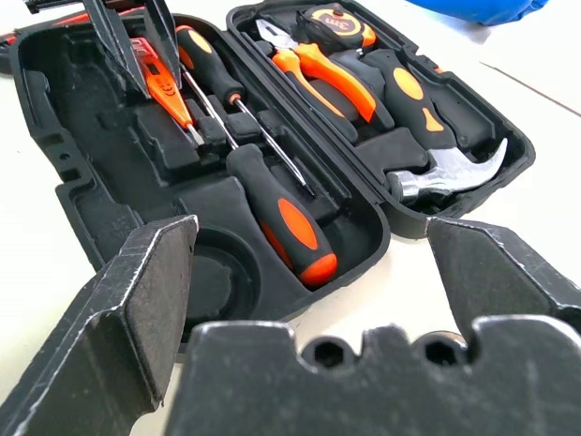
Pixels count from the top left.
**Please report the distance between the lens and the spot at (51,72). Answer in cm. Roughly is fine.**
22

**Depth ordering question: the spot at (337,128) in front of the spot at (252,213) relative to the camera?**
no

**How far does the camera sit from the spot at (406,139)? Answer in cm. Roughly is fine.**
22

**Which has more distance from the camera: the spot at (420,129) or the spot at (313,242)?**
spot at (420,129)

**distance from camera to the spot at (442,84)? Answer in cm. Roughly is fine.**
27

